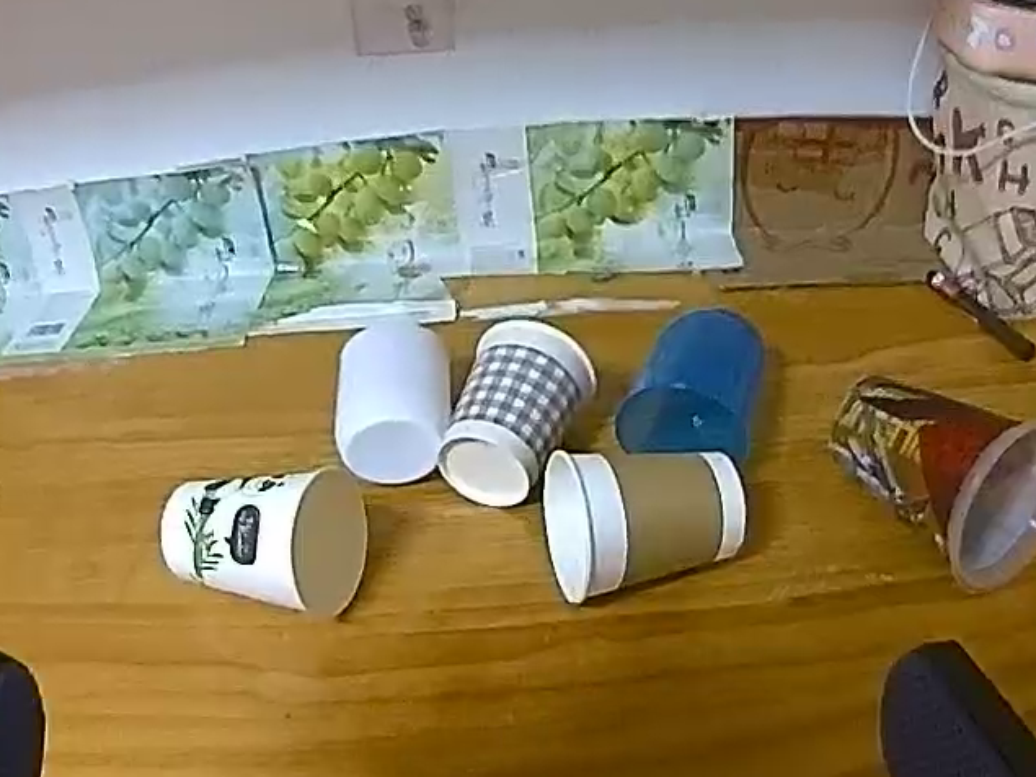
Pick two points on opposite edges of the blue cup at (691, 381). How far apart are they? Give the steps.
Physical size ≈ 6.8 cm
Edges: (639, 378), (759, 386)
Size in pixels = sqrt((759 - 639)^2 + (386 - 378)^2) = 120 px
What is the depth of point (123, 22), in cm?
68.9
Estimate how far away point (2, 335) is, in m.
0.762
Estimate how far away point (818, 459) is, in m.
0.538
